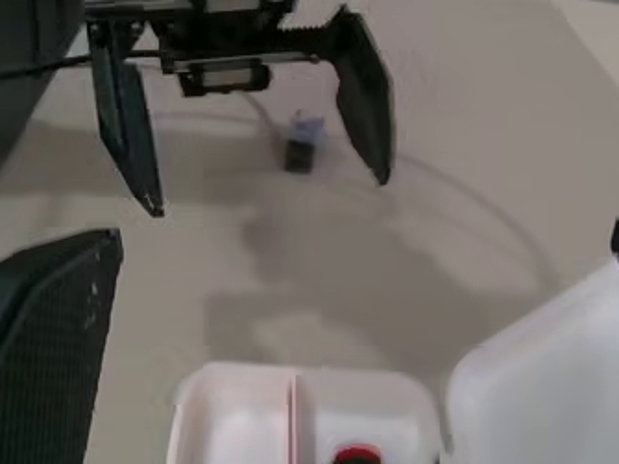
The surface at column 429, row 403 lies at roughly 27 centimeters from the camera.
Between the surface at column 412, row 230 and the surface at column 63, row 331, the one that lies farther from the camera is the surface at column 412, row 230.
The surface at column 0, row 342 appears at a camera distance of 7 centimeters.
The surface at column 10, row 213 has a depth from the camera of 35 centimeters.
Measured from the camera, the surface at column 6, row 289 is 7 centimeters away.
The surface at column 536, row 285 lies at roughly 35 centimeters from the camera.
